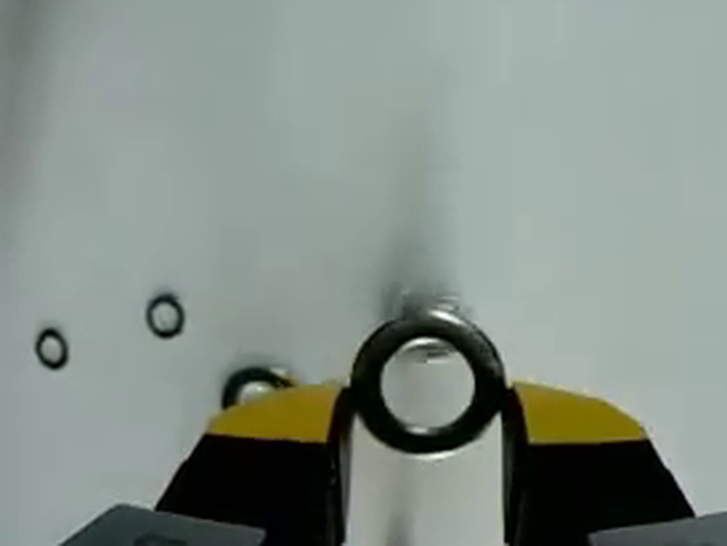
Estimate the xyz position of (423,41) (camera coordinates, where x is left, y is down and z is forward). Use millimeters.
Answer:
(-26, -103, 235)

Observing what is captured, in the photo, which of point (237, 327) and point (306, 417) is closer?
point (306, 417)

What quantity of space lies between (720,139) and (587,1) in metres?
0.098

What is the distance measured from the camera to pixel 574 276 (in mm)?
232

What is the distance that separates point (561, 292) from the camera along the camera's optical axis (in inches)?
9.14

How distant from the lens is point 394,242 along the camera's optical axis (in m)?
0.232

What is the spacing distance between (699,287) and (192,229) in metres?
0.230

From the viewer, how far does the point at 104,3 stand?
9.24 inches

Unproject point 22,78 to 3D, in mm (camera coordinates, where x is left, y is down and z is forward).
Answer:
(174, -86, 233)

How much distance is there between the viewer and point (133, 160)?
233 mm

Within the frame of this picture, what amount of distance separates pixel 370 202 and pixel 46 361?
0.166 meters

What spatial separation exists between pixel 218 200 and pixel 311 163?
43mm

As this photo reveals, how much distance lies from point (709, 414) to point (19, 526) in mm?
339

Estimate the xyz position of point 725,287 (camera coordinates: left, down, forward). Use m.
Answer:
(-0.172, 0.016, 0.233)

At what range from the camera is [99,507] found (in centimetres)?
22.8

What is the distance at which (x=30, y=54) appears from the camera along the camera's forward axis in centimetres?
23.4

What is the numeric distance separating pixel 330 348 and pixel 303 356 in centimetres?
1.1

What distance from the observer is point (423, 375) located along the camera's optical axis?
0.757ft

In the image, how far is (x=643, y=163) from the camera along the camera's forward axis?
23.4cm
